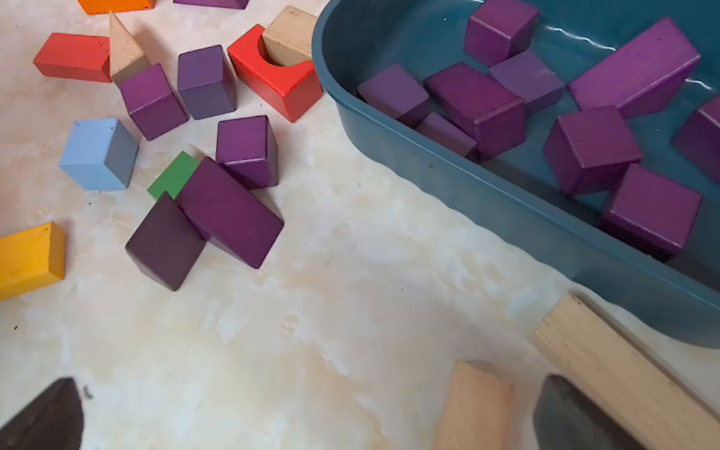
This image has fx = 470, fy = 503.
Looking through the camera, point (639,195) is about 22.6 centimetres away.
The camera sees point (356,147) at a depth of 26.3 centimetres.
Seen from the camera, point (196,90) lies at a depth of 27.0 centimetres.
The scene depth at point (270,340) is 24.0 centimetres.
